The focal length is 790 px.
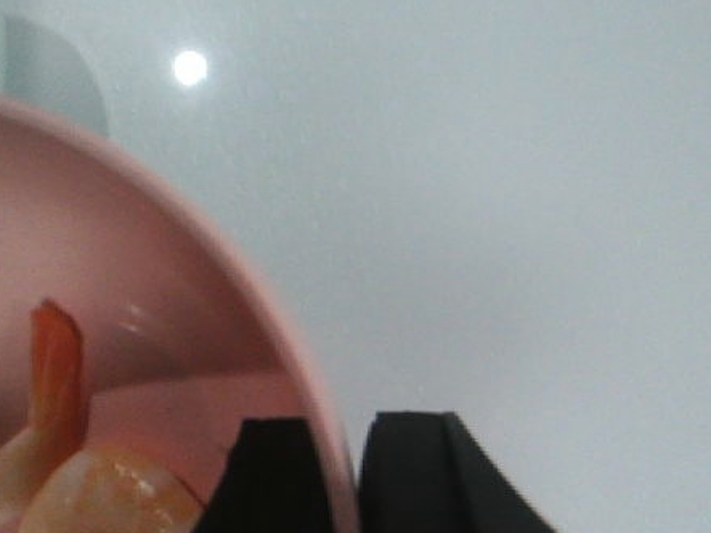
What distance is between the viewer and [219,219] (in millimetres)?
276

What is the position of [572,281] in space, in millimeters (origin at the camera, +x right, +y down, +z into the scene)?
(71, 5, 260)

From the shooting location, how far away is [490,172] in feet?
0.885

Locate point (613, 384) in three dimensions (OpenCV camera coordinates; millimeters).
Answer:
(82, 37, 254)

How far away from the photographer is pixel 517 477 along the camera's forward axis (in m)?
0.253

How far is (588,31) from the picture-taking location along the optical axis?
0.898 ft

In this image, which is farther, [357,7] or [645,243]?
[357,7]

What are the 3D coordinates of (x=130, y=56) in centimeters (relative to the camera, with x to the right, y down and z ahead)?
(-8.3, -7.8, 29.1)

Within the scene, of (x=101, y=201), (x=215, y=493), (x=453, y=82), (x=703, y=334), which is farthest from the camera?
(x=453, y=82)

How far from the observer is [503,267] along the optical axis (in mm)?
264

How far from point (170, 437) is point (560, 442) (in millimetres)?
151

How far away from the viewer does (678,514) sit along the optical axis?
24.5 cm

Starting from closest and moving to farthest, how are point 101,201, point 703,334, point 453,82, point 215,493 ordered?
point 215,493 → point 101,201 → point 703,334 → point 453,82

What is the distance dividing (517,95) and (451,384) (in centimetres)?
10.1

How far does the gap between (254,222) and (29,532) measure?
0.154m

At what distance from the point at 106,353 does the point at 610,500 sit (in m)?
0.173

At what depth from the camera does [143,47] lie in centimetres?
29.1

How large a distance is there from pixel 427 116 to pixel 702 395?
0.126 metres

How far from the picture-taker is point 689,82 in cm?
26.7

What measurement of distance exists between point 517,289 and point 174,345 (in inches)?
5.97

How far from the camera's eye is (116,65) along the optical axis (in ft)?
0.956

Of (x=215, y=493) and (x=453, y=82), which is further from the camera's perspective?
(x=453, y=82)

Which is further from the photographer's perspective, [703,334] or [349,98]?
[349,98]
